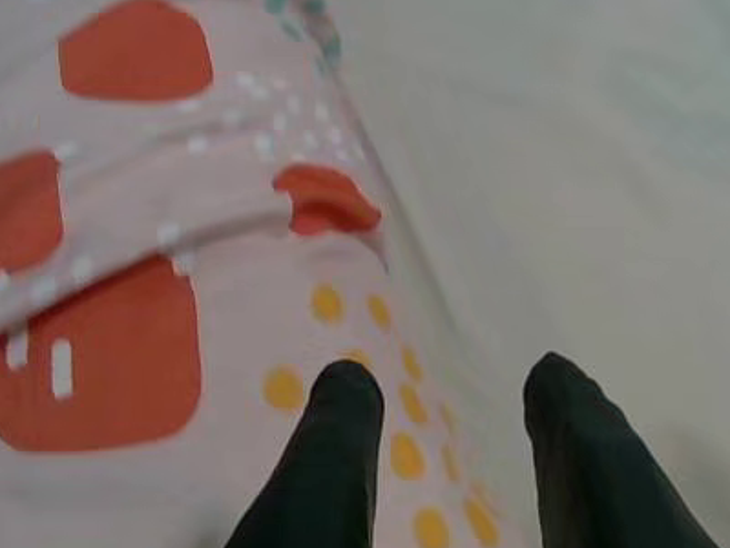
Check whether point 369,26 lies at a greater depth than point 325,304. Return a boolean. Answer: true
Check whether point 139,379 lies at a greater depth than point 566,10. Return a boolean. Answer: false
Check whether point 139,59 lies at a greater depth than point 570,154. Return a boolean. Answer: false
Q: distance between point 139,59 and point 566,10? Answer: 32.6 cm
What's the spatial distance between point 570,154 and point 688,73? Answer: 10.5 cm
